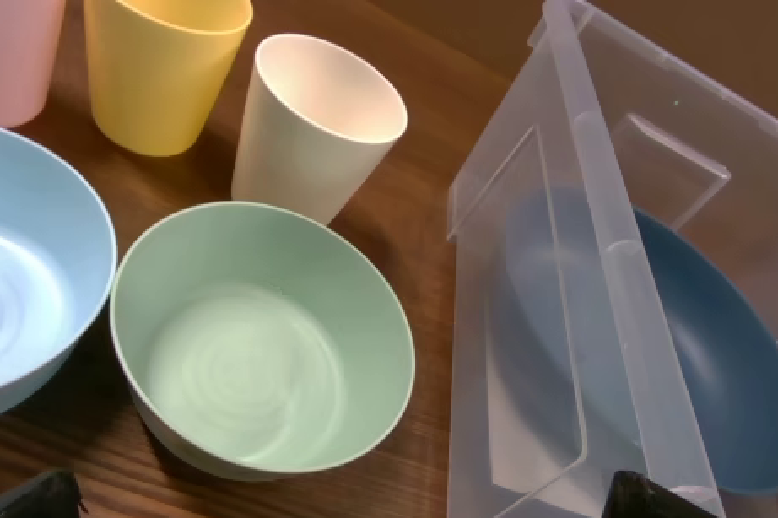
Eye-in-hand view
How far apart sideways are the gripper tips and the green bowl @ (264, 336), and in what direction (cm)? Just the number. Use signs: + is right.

-3.8

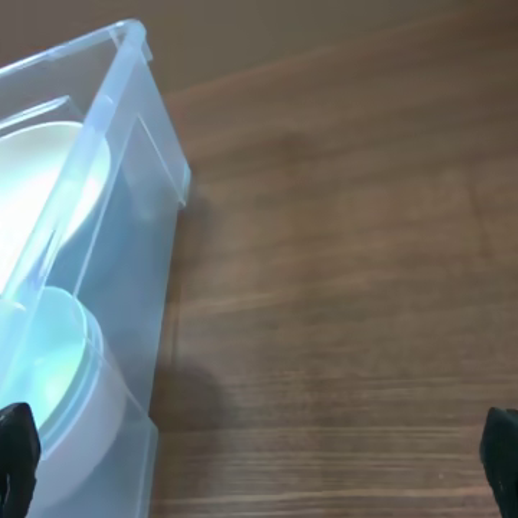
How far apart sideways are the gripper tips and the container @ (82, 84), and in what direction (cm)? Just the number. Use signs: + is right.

-16.4

